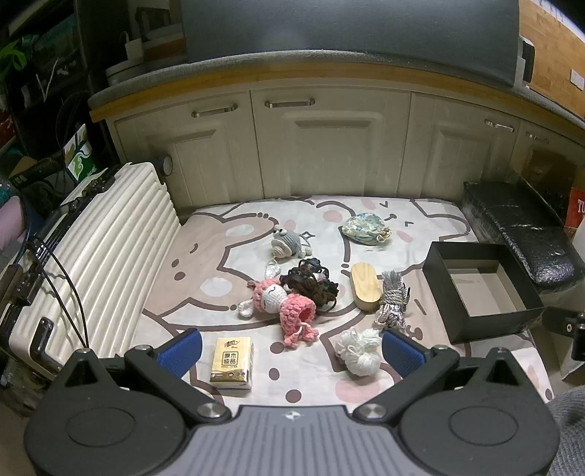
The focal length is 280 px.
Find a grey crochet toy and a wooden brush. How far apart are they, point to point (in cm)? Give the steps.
Grey crochet toy: at (285, 244), depth ≈ 51.4 cm
Wooden brush: at (364, 287), depth ≈ 44.9 cm
Gap across the image ≈ 15.4 cm
Depth gap = 51.4 - 44.9 = 6.5 cm
Straight-line distance = √(gap across the image² + depth gap²) = √(15.4² + 6.5²) = 16.7 cm
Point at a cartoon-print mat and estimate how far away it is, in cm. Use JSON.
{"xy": [205, 256], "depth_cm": 56.0}
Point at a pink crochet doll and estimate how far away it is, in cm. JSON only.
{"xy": [282, 304], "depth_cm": 41.4}
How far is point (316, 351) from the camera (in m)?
0.395
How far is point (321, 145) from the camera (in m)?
0.587
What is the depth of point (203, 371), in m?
0.377
